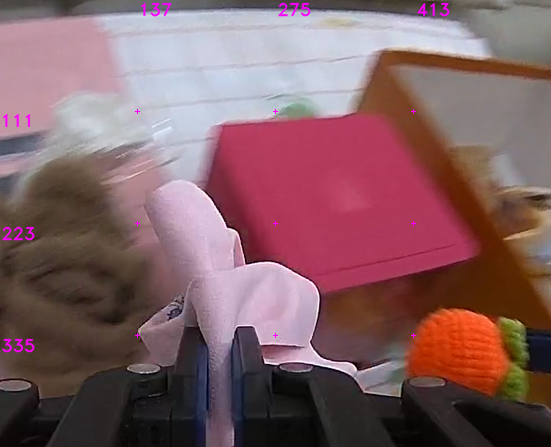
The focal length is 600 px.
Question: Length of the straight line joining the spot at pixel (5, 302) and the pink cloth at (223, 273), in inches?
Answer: 8.3 in

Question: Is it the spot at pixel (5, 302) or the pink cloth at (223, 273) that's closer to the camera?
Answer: The pink cloth at (223, 273)

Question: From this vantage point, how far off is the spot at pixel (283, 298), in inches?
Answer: 5.5 in

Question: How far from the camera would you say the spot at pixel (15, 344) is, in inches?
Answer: 11.9 in

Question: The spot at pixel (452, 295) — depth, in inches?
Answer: 15.0 in

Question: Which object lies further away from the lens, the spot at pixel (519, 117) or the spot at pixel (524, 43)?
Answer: The spot at pixel (524, 43)

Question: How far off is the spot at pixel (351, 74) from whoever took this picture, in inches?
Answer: 24.4 in

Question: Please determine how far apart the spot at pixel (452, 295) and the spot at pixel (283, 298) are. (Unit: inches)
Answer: 10.6 in

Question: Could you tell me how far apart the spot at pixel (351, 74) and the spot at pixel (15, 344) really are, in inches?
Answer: 17.6 in

